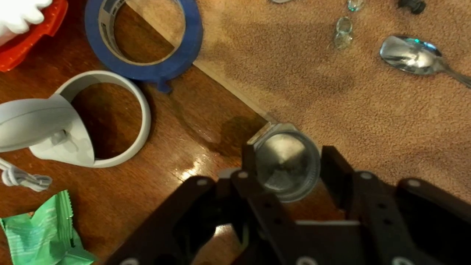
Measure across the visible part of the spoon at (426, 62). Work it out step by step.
True size ≈ 3.3 cm
Opposite edges: (423, 75), (431, 44)
Size in pixels = √((431 − 423)² + (75 − 44)²) = 32 px
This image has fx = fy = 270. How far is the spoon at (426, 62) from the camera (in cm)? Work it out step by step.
Depth = focal length × true size ÷ size in pixels = 270 × 3.3 ÷ 32 = 27.8 cm
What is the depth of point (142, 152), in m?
0.282
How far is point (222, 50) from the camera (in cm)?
28.1
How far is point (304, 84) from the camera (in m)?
0.287
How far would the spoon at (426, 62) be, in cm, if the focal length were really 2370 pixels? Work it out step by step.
Depth = focal length × true size ÷ size in pixels = 2370 × 3.3 ÷ 32 = 244.4 cm
